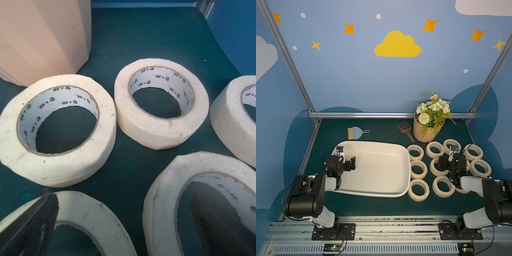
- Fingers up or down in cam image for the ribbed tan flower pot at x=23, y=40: up
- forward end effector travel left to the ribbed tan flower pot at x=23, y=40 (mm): 108
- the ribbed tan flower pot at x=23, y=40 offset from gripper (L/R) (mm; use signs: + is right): -104
